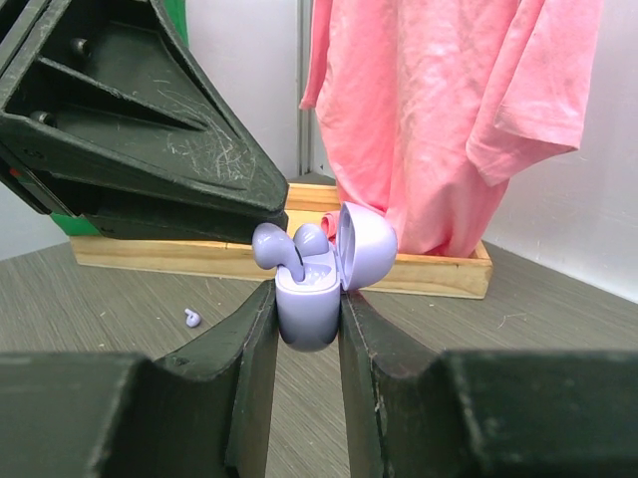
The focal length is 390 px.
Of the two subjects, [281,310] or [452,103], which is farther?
[452,103]

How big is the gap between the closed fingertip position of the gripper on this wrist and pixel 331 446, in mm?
235

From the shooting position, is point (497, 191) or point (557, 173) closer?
point (497, 191)

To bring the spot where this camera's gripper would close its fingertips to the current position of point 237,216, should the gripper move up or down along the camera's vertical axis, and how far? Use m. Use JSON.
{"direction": "up", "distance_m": 0.028}

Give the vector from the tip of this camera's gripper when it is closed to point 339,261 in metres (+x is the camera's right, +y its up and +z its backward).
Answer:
(0.011, 0.012, 0.021)

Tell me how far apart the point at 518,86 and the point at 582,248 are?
0.361m

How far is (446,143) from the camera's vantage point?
430mm

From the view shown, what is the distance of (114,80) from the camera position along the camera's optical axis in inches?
4.91

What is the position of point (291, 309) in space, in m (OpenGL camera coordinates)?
(-0.007, -0.019, -0.116)

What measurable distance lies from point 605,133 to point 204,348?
0.603 m

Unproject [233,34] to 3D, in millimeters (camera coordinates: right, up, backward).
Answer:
(-150, 394, -731)

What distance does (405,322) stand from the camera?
1.526 feet

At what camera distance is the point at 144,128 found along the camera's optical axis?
0.120 m

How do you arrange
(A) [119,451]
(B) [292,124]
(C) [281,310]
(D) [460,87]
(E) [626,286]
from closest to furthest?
1. (A) [119,451]
2. (C) [281,310]
3. (D) [460,87]
4. (E) [626,286]
5. (B) [292,124]

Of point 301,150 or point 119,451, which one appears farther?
point 301,150

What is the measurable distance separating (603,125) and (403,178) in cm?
26.2

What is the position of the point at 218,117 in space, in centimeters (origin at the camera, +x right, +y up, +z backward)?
(-3.1, 4.1, -12.8)

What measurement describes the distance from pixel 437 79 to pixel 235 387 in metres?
0.437

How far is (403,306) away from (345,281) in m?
0.392

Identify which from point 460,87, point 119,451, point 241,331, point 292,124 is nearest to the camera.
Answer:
point 119,451

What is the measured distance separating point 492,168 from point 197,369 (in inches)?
15.06

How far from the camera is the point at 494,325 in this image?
0.463m

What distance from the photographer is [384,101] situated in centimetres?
56.6

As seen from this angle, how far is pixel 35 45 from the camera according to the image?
10.8 cm

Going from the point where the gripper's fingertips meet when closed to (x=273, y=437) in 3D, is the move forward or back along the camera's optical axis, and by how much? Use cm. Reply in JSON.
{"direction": "forward", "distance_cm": 18.3}

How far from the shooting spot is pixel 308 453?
32.1 centimetres

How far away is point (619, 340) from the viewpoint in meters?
0.445
